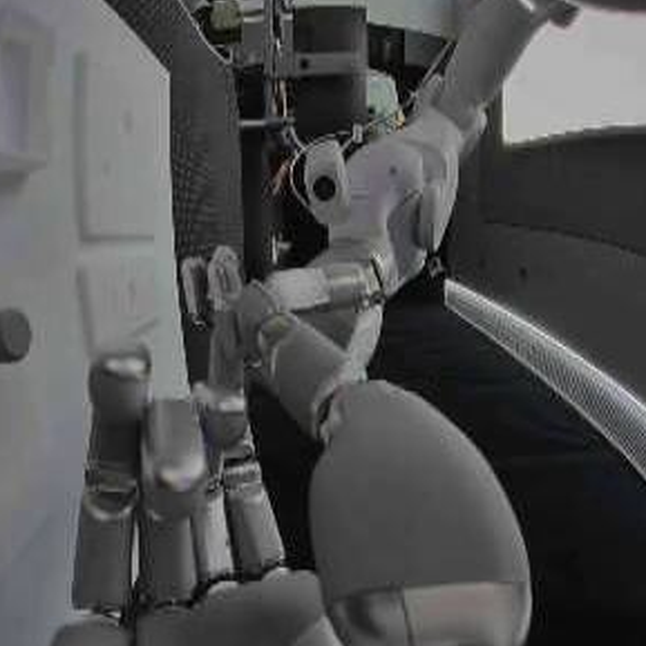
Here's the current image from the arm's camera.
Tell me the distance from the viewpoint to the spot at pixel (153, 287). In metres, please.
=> The camera sees the spot at pixel (153, 287) at a depth of 0.265 metres.
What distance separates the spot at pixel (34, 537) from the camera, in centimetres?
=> The estimated depth of the spot at pixel (34, 537) from the camera is 9.4 centimetres.
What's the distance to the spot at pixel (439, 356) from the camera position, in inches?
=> The camera sees the spot at pixel (439, 356) at a depth of 81.8 inches.
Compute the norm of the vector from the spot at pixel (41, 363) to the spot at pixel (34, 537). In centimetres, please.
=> Measured point to point, the spot at pixel (41, 363) and the spot at pixel (34, 537) are 7.8 centimetres apart.
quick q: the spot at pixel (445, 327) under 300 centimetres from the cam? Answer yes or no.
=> Yes.
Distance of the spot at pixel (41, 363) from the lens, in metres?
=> The camera sees the spot at pixel (41, 363) at a depth of 0.117 metres.
